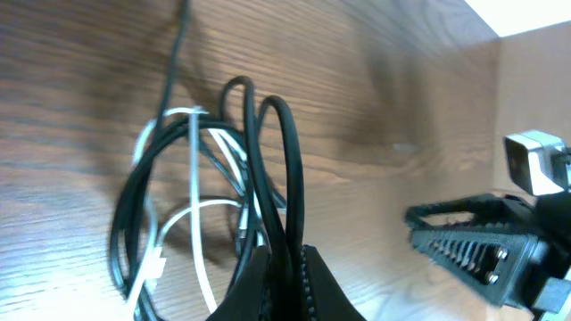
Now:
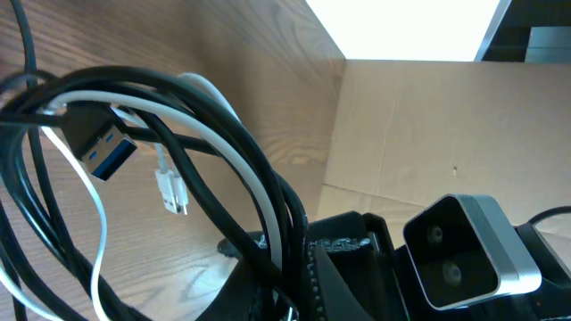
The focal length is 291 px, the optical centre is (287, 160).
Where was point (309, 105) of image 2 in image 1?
[467, 101]
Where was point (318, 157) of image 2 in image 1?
[484, 158]
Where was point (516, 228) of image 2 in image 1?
moved
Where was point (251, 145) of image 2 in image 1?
moved
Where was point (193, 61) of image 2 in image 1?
[360, 82]
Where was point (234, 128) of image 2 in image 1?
moved
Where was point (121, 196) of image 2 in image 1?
[318, 227]
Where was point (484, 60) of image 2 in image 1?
out of view
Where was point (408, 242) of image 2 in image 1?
moved
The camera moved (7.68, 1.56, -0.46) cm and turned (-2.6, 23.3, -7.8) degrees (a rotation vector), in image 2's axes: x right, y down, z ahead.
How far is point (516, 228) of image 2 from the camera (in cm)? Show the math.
Same point in image 1: it moved, so can't triangulate
Estimated depth ≈ 12.0 cm
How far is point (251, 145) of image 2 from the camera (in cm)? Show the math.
Same point in image 1: it moved, so can't triangulate
Estimated depth ≈ 8.5 cm
